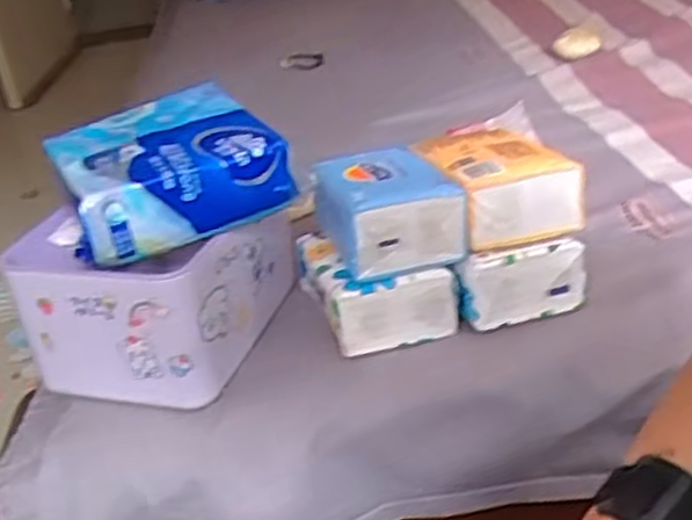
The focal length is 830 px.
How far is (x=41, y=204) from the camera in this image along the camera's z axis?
7.916 ft

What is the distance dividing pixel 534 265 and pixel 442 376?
0.110 m

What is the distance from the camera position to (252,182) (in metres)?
0.595

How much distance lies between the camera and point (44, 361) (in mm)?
633

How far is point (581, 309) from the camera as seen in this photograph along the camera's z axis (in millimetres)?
656

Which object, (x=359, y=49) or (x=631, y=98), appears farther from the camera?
(x=359, y=49)

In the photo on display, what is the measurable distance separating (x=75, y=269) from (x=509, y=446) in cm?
34.6

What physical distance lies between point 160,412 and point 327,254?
0.179 metres

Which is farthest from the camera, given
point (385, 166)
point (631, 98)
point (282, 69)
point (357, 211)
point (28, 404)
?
point (282, 69)

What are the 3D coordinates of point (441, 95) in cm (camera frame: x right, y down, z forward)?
(12.9, -22.3, 112.7)

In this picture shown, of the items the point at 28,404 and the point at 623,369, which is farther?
the point at 28,404

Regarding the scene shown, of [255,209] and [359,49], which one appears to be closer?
[255,209]

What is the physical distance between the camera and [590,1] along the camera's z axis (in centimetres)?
150.6

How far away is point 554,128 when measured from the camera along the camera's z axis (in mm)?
1024

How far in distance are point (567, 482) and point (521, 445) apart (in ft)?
0.225

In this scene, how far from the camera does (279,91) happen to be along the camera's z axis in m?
1.341

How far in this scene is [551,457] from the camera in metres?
0.646

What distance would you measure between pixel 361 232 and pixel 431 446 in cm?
17.1

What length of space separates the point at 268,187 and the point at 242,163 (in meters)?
0.026

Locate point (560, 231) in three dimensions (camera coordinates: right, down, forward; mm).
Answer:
(164, -22, 637)

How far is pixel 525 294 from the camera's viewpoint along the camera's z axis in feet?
2.086

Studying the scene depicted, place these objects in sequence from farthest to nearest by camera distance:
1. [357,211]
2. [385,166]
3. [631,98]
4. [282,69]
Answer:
[282,69] > [631,98] > [385,166] > [357,211]

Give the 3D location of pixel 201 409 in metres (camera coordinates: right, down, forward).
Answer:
(-0.109, 0.112, 0.615)
